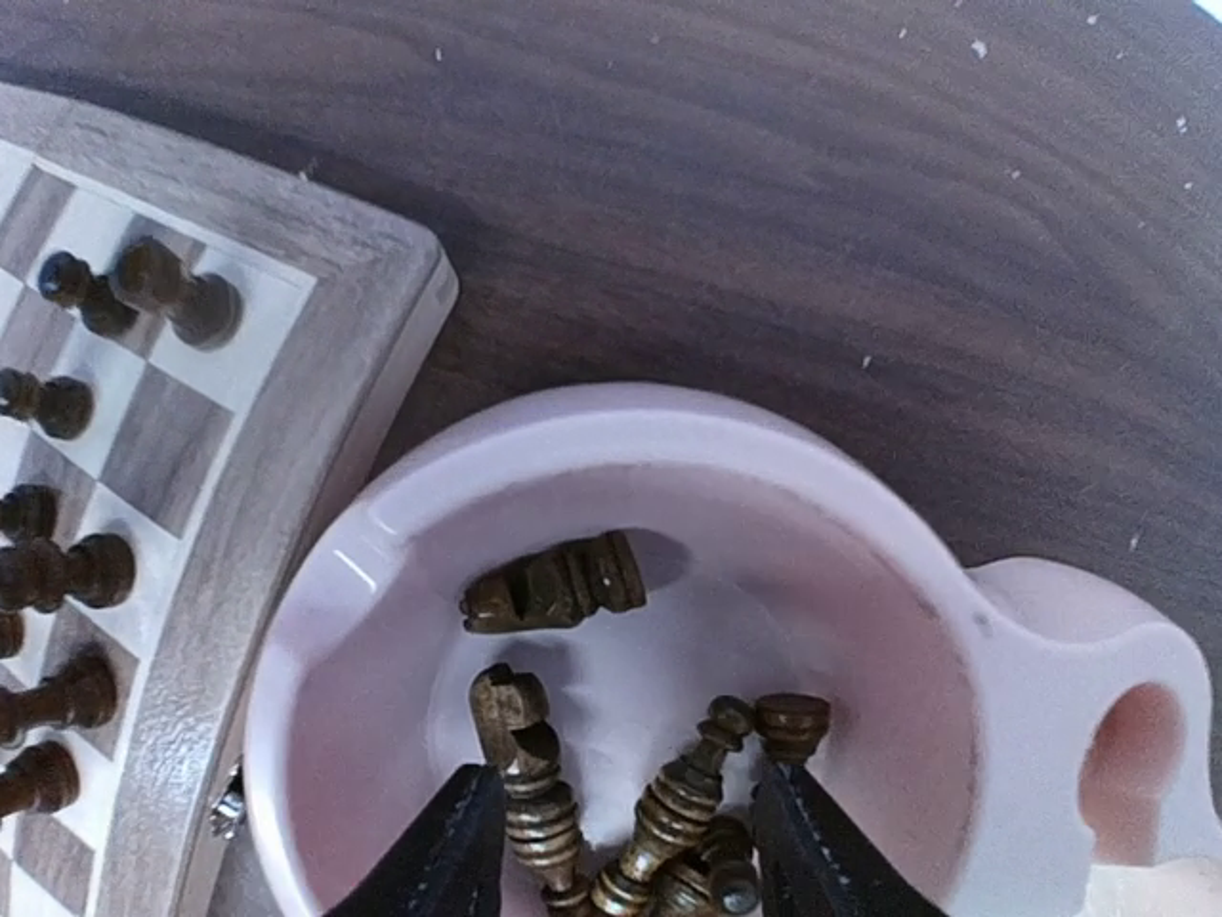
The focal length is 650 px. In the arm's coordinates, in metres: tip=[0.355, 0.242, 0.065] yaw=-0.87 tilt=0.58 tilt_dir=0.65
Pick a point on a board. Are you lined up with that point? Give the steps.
Board: at (218, 457)
Where the gripper would land: (623, 729)
Gap right in the picture ~ -0.085 m
Gap up in the picture ~ 0.059 m
Picture right, in the arm's axes = (cos(yaw), sin(yaw)) = (cos(-0.87), sin(-0.87)) = (0.645, -0.764)
Picture up, in the arm's axes = (-sin(yaw), cos(yaw)) = (0.764, 0.645)
Move = gap right * picture right + gap up * picture up = -0.085 * (0.645, -0.764) + 0.059 * (0.764, 0.645) = (-0.010, 0.103) m
Goal = tip + move = (0.355, 0.242) + (-0.010, 0.103) = (0.345, 0.345) m
Distance to move = sqrt((-0.010)**2 + 0.103**2) = 0.103 m
Lined up (within 0.02 m)? 0.103 >= 0.02, so no
